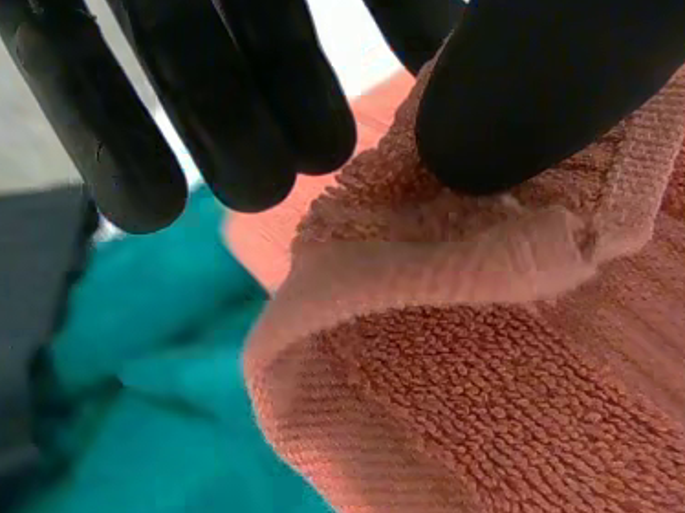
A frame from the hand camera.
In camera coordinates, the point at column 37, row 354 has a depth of 326 millimeters.
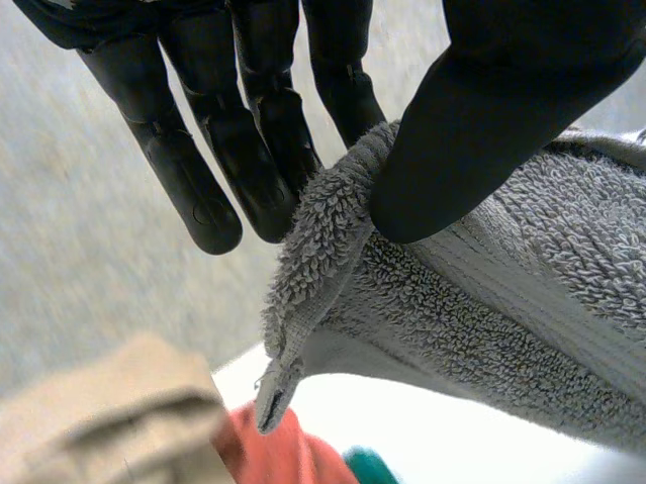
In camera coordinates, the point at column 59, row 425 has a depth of 223 millimeters.
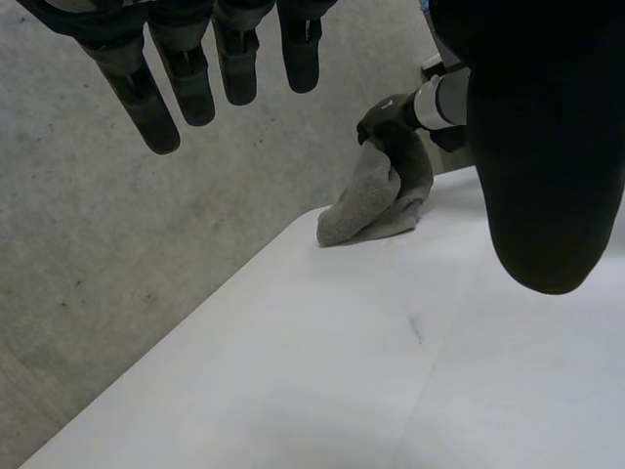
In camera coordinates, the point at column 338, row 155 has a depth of 1138 millimeters.
